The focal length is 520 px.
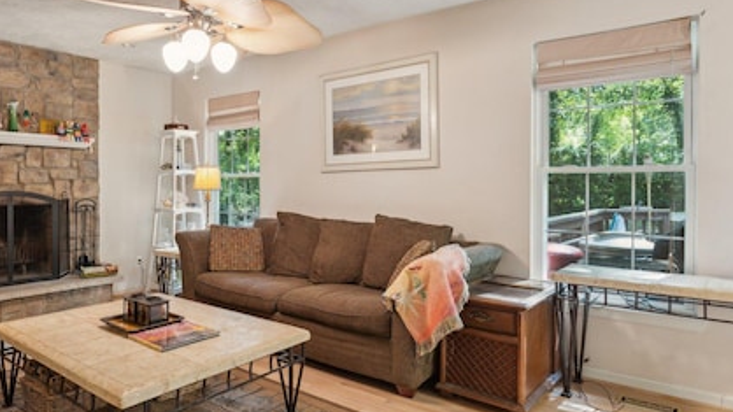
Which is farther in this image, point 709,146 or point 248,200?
point 248,200

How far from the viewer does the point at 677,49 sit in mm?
3048

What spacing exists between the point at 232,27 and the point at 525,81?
1.94 m

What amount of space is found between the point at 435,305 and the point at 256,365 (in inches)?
53.0

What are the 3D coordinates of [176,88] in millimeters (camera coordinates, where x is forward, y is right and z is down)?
(5658, -2201, -1355)

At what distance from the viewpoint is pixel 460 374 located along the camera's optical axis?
118 inches

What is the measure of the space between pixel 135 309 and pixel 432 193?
7.38 ft

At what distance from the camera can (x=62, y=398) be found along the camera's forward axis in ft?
7.88

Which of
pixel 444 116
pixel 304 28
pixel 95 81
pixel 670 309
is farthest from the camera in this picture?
pixel 95 81

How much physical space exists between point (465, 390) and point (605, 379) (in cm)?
94

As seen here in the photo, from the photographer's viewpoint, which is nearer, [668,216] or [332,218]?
[668,216]

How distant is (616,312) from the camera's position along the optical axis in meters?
3.28

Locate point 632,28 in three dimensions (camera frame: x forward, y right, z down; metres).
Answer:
(3.16, 1.53, -1.04)

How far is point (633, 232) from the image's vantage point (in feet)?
10.9

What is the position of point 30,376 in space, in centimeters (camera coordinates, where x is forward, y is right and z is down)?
(250, -172, 87)

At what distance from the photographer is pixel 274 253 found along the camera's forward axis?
4206 mm

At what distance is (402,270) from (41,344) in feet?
6.11

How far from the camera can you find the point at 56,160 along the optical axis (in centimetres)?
467

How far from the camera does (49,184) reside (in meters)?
4.63

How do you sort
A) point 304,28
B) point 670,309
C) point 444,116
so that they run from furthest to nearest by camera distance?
1. point 444,116
2. point 670,309
3. point 304,28

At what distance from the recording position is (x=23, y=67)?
4367mm

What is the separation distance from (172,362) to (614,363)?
2.57m

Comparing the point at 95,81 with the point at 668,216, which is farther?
the point at 95,81
